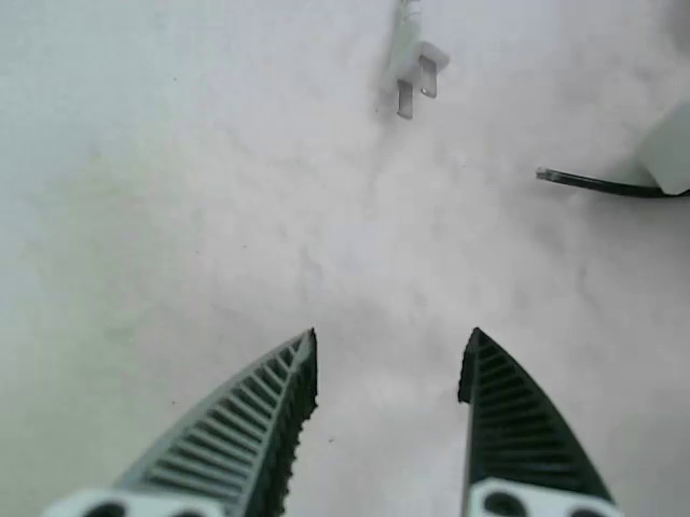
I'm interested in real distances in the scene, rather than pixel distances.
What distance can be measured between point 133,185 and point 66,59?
0.068 metres

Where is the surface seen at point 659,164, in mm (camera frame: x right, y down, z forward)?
(100, -30, 156)

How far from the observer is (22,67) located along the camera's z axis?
0.212m

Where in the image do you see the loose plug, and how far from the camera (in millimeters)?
[415, 65], 161 millimeters

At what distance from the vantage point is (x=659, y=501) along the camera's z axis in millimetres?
144

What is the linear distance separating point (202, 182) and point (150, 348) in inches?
2.56

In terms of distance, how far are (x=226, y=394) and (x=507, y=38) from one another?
6.09 inches

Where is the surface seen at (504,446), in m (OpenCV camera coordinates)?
(0.029, 0.035, 0.090)

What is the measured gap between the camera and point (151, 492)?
2.94 inches

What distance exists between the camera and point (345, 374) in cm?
16.6

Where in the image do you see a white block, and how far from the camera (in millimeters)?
(671,151), 153 millimeters

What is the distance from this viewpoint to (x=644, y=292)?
15.4cm

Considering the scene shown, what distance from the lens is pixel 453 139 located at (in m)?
0.172

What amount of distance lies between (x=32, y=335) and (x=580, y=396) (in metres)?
0.199

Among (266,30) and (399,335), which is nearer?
(399,335)

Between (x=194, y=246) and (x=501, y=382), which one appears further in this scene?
(x=194, y=246)

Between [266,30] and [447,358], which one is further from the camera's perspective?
[266,30]

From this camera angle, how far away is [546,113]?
16.8cm

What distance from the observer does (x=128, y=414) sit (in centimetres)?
17.8
